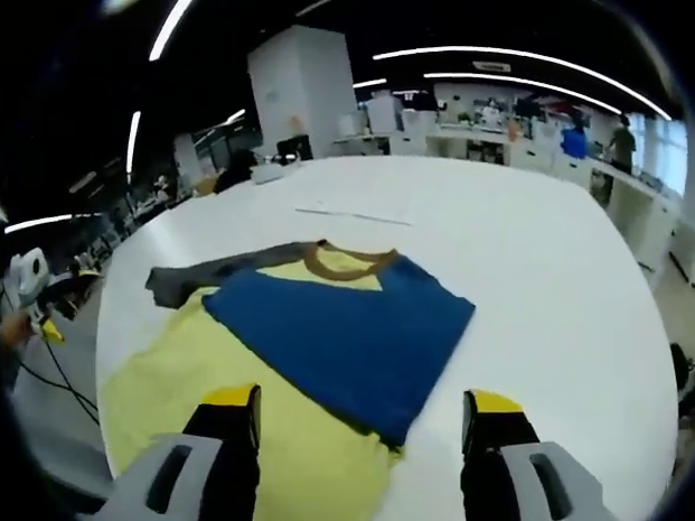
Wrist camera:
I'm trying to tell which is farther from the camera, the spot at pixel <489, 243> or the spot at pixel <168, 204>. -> the spot at pixel <168, 204>
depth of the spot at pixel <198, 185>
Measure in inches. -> 49.4 in
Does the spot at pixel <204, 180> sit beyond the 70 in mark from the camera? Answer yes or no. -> no
